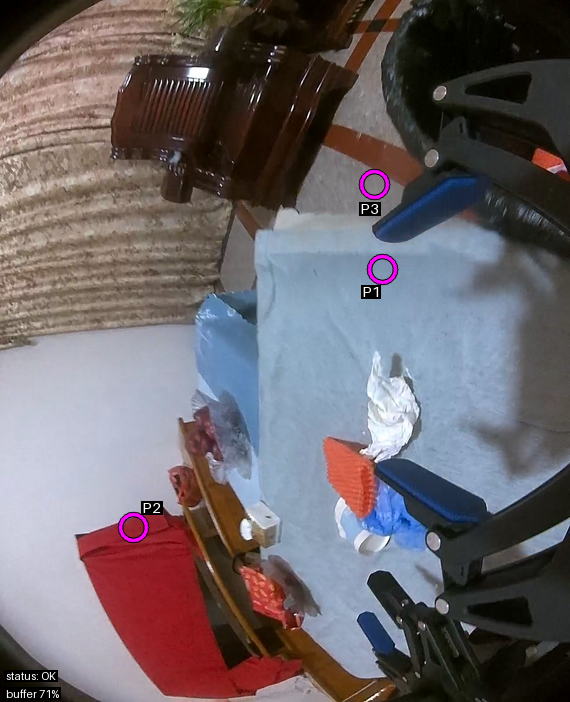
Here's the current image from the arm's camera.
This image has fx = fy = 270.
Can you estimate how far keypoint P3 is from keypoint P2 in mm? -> 1861 millimeters
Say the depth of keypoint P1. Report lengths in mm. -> 235 millimeters
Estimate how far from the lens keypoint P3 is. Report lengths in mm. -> 796 millimeters
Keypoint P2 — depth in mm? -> 952 millimeters
